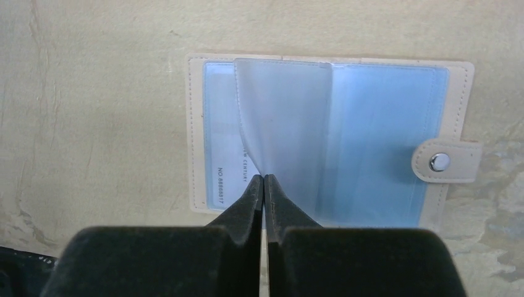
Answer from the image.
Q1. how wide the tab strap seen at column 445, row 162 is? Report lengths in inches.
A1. 1.0 in.

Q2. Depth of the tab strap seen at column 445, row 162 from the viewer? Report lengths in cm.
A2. 15.4 cm.

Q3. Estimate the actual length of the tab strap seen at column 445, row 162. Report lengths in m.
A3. 0.037 m.

